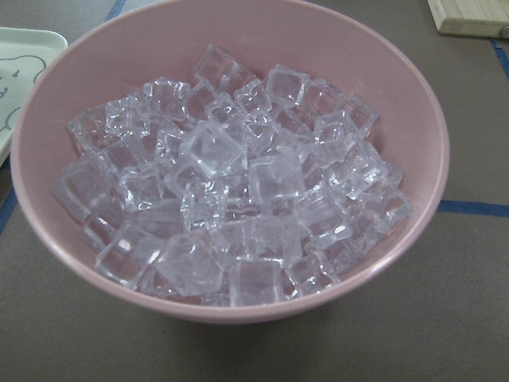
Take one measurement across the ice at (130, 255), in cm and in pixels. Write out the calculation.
Actual span ≈ 1.9 cm
Edges: (111, 242), (146, 267)
Span in pixels = sqrt((146 - 111)^2 + (267 - 242)^2) = 43 px
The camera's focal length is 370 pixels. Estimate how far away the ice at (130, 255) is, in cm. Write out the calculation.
Distance from the camera = focal length * actual span / span in pixels = 370 * 1.9 / 43 = 16.3 cm
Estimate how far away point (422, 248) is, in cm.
24.6
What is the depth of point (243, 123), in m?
0.217
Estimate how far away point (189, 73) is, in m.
0.251
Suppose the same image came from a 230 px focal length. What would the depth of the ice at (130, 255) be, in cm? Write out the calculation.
Distance from the camera = focal length * actual span / span in pixels = 230 * 1.9 / 43 = 10.2 cm
